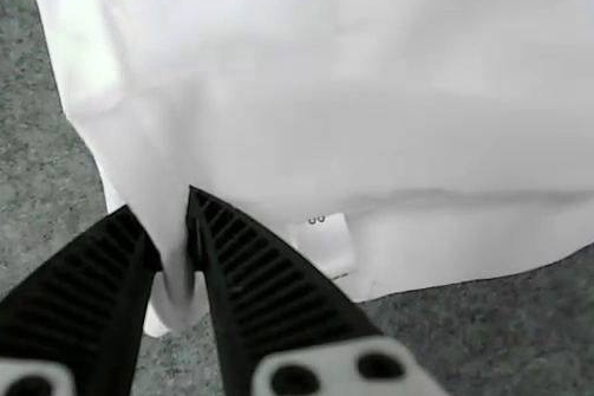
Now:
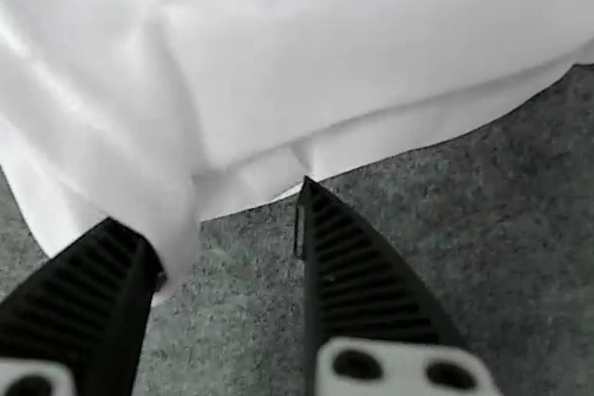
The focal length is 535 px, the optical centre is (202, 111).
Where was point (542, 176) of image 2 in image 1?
[577, 319]
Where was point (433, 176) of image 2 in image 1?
[482, 306]
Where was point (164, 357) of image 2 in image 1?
out of view
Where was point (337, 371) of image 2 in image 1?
on the gripper
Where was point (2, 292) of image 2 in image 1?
hidden
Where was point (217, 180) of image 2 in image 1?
hidden
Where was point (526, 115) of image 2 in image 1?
[567, 261]
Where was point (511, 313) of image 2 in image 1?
out of view
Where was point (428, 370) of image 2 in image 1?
on the gripper
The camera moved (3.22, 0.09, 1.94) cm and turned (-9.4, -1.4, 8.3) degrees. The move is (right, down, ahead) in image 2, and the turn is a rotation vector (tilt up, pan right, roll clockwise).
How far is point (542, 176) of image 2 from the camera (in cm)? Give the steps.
In image 1: (577, 319)
Lens distortion: small
With the camera's turn undone = (577, 319) rotated by (9.4, 1.4, -8.3) degrees = (601, 171)
Shift in x = 601 - 542 = 59 px
Pixels from centre = 601 - 202 = 399 px
Depth = (focal length · move right - pixels from centre · move ahead) / shift = (535 · 3.22 - 399 · 1.94) / 59 = (1722.7 - 774.06) / 59 = 948.64 / 59 = 16.1 cm
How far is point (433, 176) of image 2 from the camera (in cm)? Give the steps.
In image 1: (482, 306)
Lens distortion: small
With the camera's turn undone = (482, 306) rotated by (9.4, 1.4, -8.3) degrees = (506, 172)
Shift in x = 506 - 433 = 73 px
Pixels from centre = 506 - 202 = 304 px
Depth = (focal length · move right - pixels from centre · move ahead) / shift = (535 · 3.22 - 304 · 1.94) / 73 = (1722.7 - 589.76) / 73 = 1132.94 / 73 = 15.5 cm
